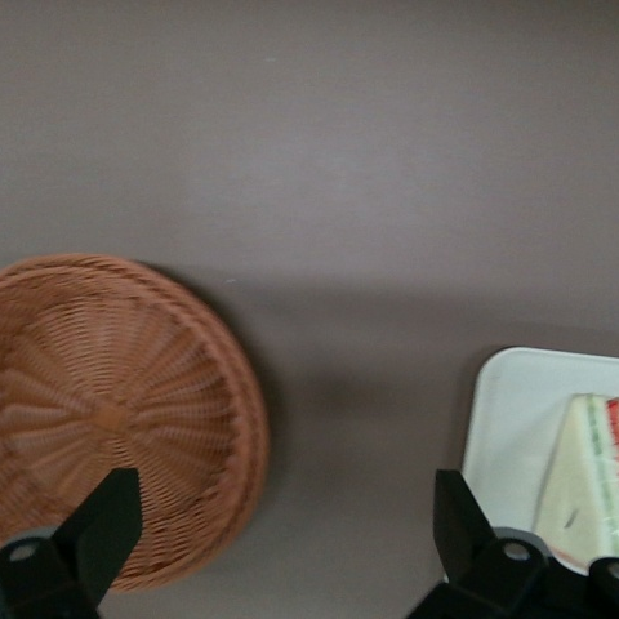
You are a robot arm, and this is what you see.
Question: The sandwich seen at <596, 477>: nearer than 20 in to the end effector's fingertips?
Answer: Yes.

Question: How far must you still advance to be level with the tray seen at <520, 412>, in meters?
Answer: Approximately 0.261 m.

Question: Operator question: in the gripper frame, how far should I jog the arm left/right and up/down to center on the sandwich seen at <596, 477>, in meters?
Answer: 0.223 m to the right / 0.110 m down.

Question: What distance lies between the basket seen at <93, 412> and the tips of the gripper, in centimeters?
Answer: Approximately 35.3 cm.

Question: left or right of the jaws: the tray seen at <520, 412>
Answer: Right.

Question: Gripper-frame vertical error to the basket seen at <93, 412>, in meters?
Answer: 0.081 m down.

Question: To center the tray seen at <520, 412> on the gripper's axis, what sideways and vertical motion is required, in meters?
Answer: 0.180 m to the right / 0.075 m down.

